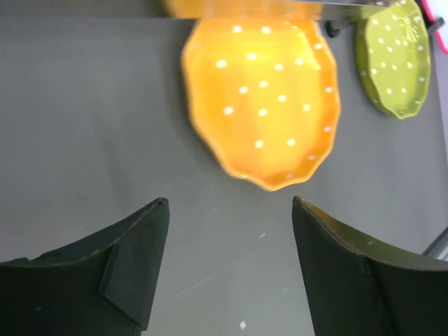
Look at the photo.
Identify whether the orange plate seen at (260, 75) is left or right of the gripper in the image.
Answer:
Right
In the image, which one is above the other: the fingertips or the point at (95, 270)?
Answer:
The fingertips
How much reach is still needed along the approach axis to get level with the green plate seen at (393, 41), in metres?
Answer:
Approximately 0.343 metres
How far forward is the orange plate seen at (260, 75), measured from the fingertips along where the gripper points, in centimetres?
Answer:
Approximately 16.3 centimetres
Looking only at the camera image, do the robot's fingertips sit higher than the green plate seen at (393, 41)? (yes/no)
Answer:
No
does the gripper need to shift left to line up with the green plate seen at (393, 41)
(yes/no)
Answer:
No
